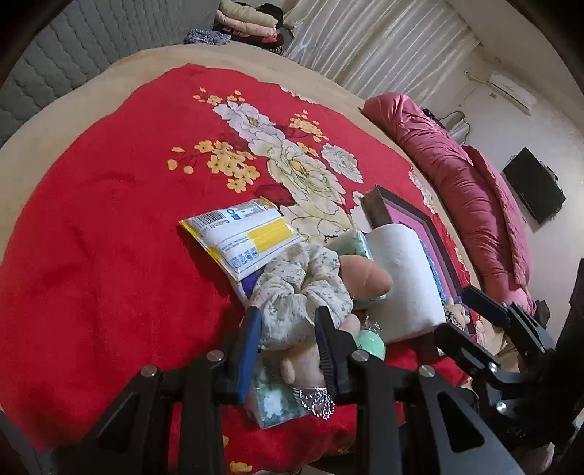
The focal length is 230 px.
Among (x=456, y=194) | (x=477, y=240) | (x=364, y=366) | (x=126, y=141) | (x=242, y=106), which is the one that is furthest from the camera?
(x=456, y=194)

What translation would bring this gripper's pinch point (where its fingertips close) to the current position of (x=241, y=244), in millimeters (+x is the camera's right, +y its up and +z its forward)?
(-39, 43, 49)

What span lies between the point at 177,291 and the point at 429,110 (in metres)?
3.82

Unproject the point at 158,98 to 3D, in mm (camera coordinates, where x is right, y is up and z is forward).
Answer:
(-226, 270, 265)

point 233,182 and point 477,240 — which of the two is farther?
point 477,240

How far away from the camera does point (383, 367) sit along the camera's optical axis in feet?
0.23

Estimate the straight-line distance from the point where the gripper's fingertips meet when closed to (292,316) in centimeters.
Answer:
0.4

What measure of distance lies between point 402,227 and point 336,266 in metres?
0.12

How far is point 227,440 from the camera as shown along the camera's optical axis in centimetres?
11.5

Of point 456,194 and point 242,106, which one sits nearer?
point 242,106

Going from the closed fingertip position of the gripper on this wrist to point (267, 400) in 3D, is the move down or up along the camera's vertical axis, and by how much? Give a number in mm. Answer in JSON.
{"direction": "down", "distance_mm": 60}

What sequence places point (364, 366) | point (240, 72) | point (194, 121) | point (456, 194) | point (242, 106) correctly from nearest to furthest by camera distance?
point (364, 366)
point (194, 121)
point (242, 106)
point (240, 72)
point (456, 194)

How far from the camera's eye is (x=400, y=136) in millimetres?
933

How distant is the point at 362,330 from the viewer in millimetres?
186

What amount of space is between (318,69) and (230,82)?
96.01 inches

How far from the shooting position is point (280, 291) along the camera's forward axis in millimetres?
145

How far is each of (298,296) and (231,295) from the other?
64 mm

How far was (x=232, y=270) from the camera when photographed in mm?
164

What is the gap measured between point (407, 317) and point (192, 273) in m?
0.20

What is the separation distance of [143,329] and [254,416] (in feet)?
0.32

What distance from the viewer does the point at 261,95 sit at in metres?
0.44

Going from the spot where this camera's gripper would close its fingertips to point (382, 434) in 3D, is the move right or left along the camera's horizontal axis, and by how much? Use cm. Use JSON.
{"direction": "right", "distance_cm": 2.5}

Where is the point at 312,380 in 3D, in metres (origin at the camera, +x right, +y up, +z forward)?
(0.014, -0.080, 0.127)

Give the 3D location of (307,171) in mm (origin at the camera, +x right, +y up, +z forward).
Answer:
(29, 138, 353)

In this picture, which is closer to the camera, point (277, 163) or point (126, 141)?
point (126, 141)

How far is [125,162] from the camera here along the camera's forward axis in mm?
182

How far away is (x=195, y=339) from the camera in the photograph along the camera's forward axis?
0.14 meters
